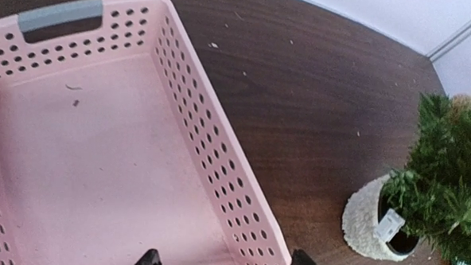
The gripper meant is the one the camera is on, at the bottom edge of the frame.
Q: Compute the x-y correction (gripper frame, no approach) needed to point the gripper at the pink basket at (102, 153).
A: 11.8 centimeters to the left / 3.6 centimeters down
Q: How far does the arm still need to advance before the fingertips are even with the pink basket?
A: 14.2 centimeters
